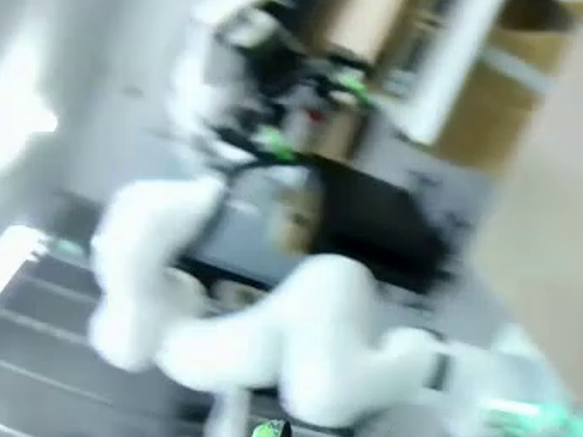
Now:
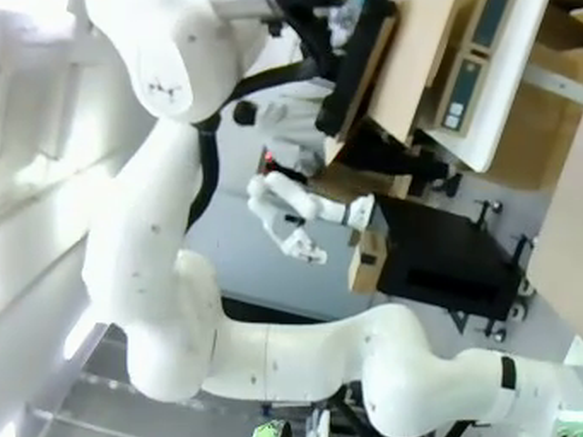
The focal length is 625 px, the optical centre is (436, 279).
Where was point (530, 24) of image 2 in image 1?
[490, 1]
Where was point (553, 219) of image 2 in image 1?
[500, 203]
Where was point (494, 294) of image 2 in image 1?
[420, 267]
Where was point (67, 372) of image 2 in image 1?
out of view
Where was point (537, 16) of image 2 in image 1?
out of view
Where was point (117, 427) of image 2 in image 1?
[29, 369]
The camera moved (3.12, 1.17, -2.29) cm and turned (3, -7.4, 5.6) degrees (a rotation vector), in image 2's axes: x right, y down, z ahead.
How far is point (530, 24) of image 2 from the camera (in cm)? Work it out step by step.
Match in image 1: (490, 1)
Lens distortion: too large to triangulate
Estimated depth ~ 152.7 cm
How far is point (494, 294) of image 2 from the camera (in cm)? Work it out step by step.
Match in image 1: (420, 267)
Lens distortion: small
Without the rotation = (420, 267) rotated by (-3, 7.4, -5.6) degrees = (501, 297)
Shift in x = 501 - 494 = 7 px, too small to triangulate
Estimated depth ~ 299.6 cm
